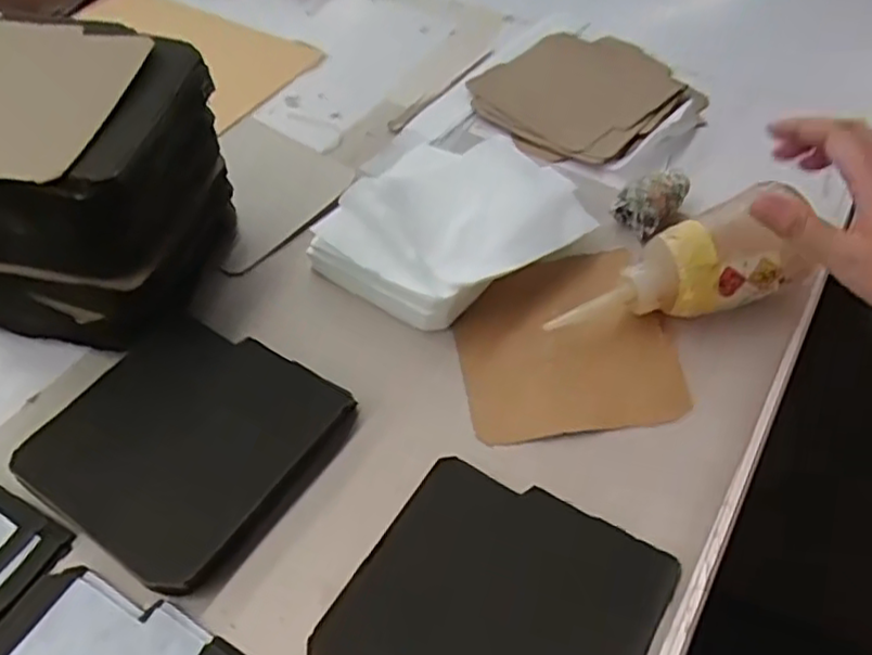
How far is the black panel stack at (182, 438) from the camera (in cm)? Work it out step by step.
Edge pixels: (261, 343), (96, 544)
Real size ~ 14.2 cm
Size in pixels = sqrt((261 - 96)**2 + (544 - 343)**2) = 260 px
Focal length ~ 720 px
Depth = focal length * real size / size in pixels = 720 * 14.2 / 260 = 39.3 cm
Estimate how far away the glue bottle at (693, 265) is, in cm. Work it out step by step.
Edge pixels: (543, 329), (807, 200)
Real size ~ 18.0 cm
Size in pixels = sqrt((807 - 543)**2 + (329 - 200)**2) = 294 px
Depth = focal length * real size / size in pixels = 720 * 18.0 / 294 = 44.1 cm
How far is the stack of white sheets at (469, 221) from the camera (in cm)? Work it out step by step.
Edge pixels: (346, 290), (536, 162)
Real size ~ 15.1 cm
Size in pixels = sqrt((536 - 346)**2 + (290 - 162)**2) = 229 px
Depth = focal length * real size / size in pixels = 720 * 15.1 / 229 = 47.5 cm
